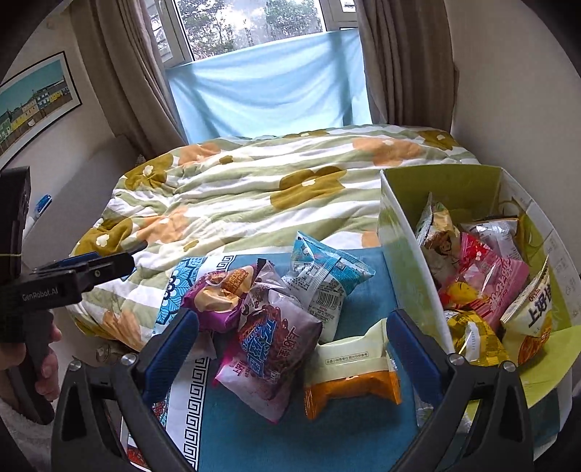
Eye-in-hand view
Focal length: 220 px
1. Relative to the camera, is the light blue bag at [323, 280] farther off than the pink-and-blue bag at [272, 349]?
Yes
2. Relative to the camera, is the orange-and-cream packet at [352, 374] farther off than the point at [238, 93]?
No
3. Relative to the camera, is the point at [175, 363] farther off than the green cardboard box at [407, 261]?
No
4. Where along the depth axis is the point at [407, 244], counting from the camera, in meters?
0.185
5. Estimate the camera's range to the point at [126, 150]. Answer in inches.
42.2
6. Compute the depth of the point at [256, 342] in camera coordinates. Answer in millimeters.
186
